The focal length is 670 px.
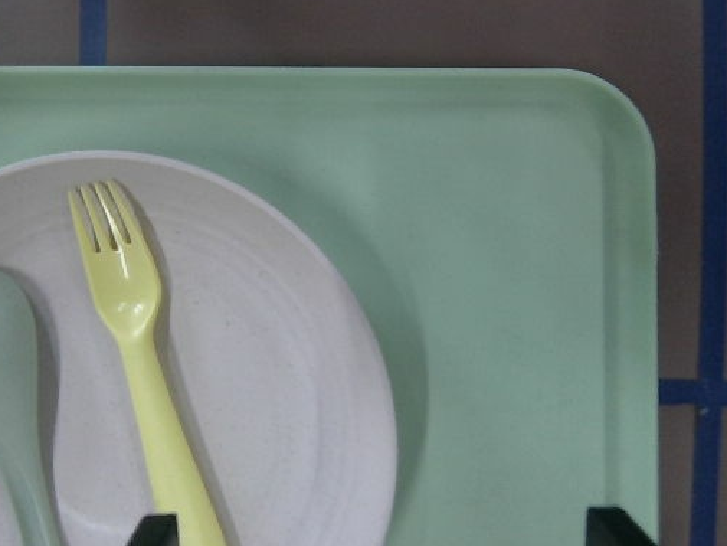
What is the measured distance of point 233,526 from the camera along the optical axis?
24.6 centimetres

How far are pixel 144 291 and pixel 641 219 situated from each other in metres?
0.187

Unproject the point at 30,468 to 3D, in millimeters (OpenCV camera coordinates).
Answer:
(-122, 72, 238)

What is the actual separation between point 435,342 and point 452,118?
0.085m

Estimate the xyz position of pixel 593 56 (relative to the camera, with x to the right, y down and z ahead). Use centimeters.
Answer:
(8.7, -8.2, 26.1)

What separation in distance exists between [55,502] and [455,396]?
155 mm

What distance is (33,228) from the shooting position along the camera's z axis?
9.48 inches

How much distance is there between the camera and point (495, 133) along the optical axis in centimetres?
25.7

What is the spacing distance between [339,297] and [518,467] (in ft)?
0.311

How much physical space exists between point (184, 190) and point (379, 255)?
0.075m

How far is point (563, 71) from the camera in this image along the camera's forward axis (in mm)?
253

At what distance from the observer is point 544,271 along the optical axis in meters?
0.256

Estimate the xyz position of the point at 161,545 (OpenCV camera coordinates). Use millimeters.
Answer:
(-40, 54, 130)

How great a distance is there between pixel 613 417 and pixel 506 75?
0.133 metres

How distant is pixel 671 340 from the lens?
0.854ft

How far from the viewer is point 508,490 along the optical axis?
0.252 meters

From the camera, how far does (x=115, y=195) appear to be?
0.236 meters

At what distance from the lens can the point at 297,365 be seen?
9.78 inches
